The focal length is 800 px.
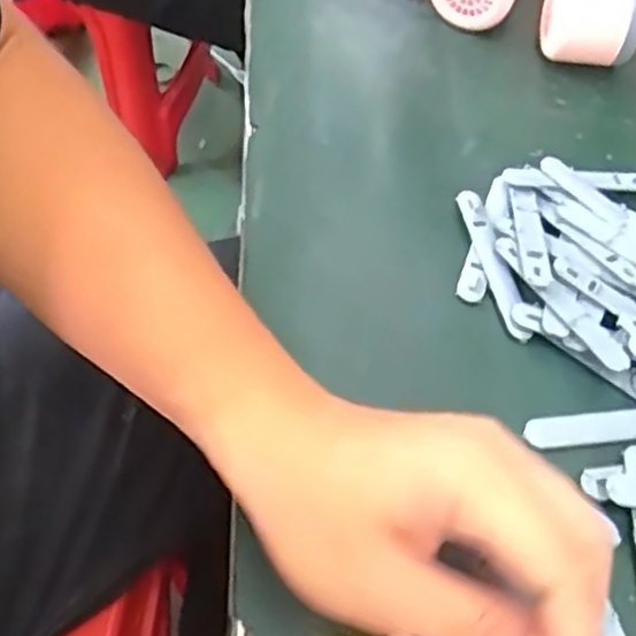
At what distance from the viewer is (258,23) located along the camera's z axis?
544 mm

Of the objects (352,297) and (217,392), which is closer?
(217,392)

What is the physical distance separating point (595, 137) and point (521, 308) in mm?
156

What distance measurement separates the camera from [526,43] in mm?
556

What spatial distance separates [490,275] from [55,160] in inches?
9.13

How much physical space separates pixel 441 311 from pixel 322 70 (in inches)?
7.90

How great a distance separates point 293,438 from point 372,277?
0.17 metres

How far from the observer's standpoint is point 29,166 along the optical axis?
34.1cm

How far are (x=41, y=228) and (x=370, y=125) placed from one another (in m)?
0.23

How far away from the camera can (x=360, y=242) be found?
0.45m

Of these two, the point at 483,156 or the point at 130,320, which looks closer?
the point at 130,320

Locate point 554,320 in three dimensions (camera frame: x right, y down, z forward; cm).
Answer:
(12.3, 0.1, 41.1)

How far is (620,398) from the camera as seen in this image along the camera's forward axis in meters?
0.40

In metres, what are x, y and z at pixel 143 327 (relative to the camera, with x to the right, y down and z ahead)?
(-0.070, 0.004, 0.319)

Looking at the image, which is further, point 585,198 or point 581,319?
point 585,198

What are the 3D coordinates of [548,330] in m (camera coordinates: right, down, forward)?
(0.119, 0.007, 0.413)

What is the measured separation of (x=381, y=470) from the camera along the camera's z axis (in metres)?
0.27

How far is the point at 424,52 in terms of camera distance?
21.19 inches

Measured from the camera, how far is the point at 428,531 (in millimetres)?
262

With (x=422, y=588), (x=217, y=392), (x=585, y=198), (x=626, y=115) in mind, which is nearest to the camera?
(x=422, y=588)

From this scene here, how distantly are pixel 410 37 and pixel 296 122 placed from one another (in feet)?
0.39

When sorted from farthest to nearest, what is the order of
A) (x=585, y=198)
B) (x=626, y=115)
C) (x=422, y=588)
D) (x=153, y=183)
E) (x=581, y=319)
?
(x=626, y=115), (x=585, y=198), (x=581, y=319), (x=153, y=183), (x=422, y=588)

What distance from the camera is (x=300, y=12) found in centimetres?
57.1
